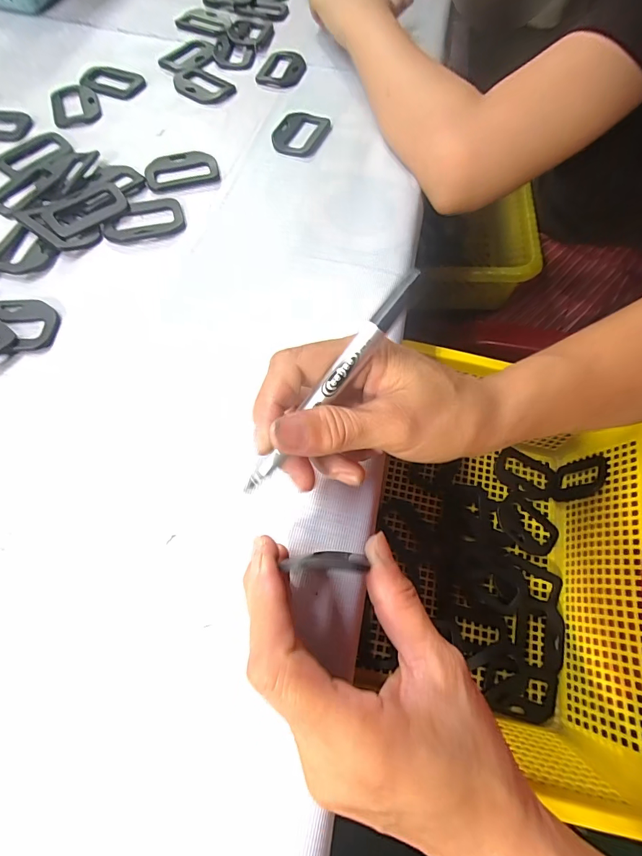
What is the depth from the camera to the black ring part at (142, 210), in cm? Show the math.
Edges: (102, 227), (185, 215)
Real size across the view ≈ 6.5 cm
Apparent size = √((185 − 102)² + (227 − 215)²) = 84 px
Focal length ≈ 400 px
Depth = focal length × real size / apparent size = 400 × 6.5 / 84 = 31.0 cm
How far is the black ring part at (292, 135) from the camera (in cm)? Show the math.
Edges: (271, 134), (328, 134)
Real size across the view ≈ 5.3 cm
Apparent size = 328 − 271 = 57 px
Depth = focal length × real size / apparent size = 400 × 5.3 / 57 = 37.2 cm
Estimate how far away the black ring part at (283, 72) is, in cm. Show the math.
Edges: (258, 71), (305, 71)
Real size across the view ≈ 4.9 cm
Apparent size = 305 − 258 = 47 px
Depth = focal length × real size / apparent size = 400 × 4.9 / 47 = 41.7 cm
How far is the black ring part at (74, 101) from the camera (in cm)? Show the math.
Edges: (51, 108), (101, 108)
Real size across the view ≈ 4.7 cm
Apparent size = 101 − 51 = 50 px
Depth = focal length × real size / apparent size = 400 × 4.7 / 50 = 37.6 cm
